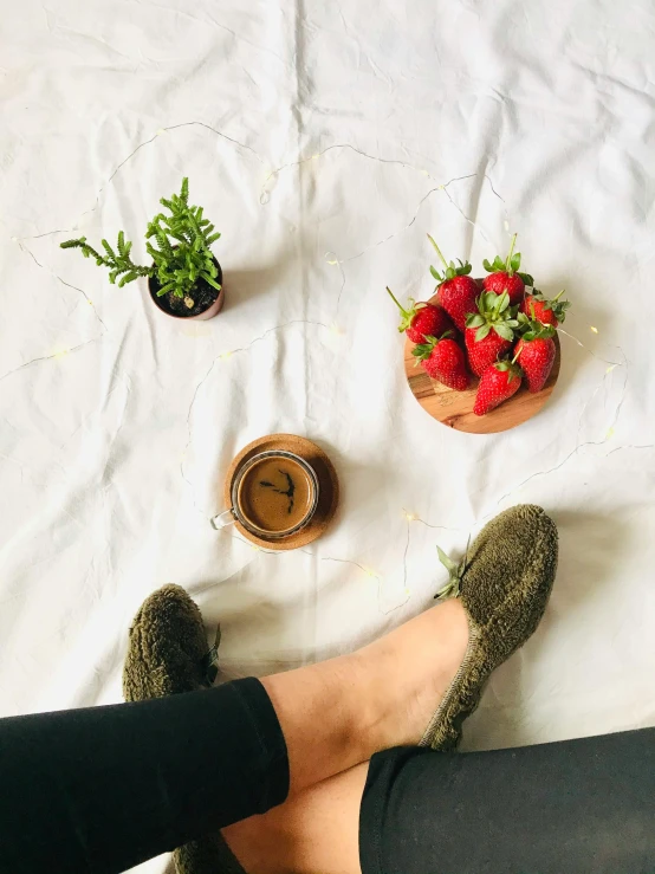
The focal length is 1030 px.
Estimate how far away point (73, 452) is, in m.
0.887
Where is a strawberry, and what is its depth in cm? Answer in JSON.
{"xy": [455, 289], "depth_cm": 81.8}
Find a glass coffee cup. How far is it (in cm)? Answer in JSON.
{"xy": [272, 496], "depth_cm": 85.7}
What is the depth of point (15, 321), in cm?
89.4
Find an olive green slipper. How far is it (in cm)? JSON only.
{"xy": [495, 606], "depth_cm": 86.3}
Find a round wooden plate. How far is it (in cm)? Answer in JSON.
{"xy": [465, 400], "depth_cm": 85.8}
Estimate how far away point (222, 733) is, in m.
0.751
